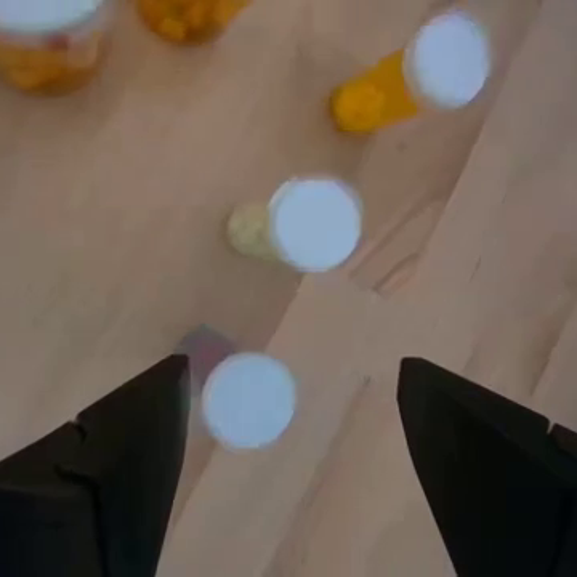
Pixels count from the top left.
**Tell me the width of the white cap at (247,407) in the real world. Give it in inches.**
1.0 in

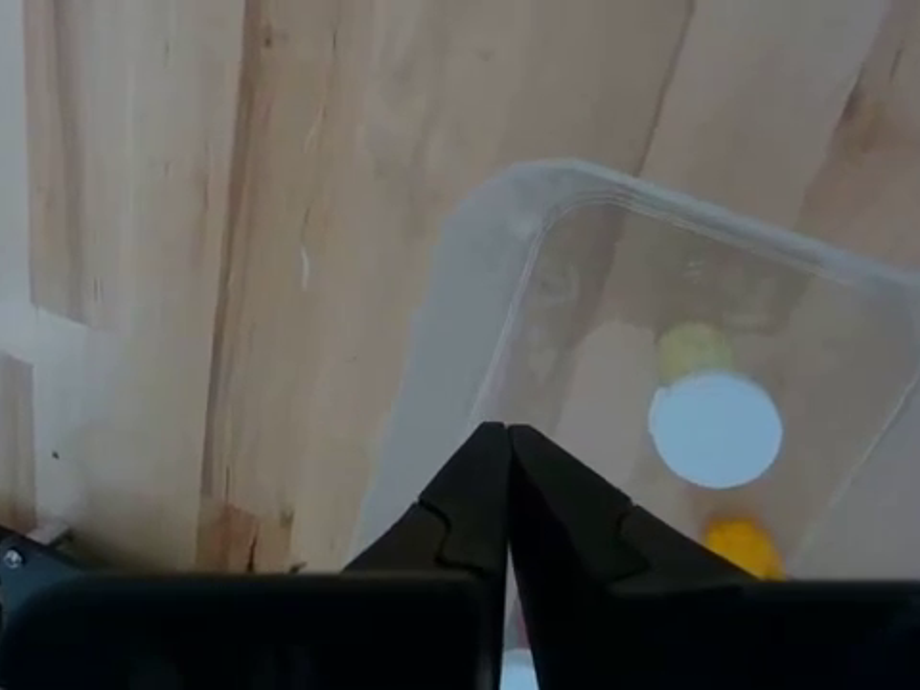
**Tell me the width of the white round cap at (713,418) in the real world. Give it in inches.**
1.1 in

